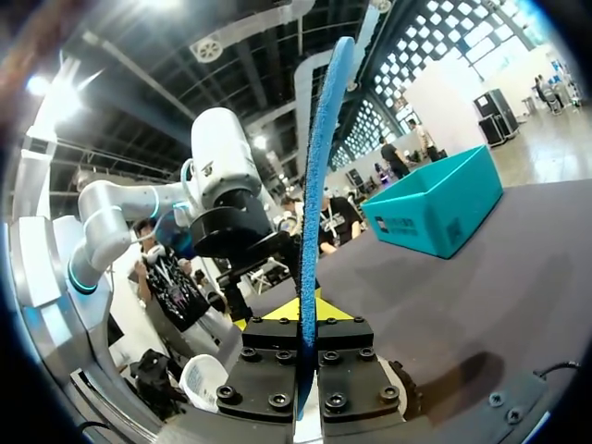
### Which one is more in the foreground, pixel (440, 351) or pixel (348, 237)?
Closer: pixel (440, 351)

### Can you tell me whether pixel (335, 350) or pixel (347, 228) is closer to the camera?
The nearer one is pixel (335, 350).

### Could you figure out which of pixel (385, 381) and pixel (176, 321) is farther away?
Probably pixel (176, 321).

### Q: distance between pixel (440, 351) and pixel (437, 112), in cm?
Close to 608.3 cm.

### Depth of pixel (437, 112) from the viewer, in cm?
Somewhere near 387.3 cm.

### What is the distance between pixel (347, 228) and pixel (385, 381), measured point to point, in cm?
approx 163.4 cm

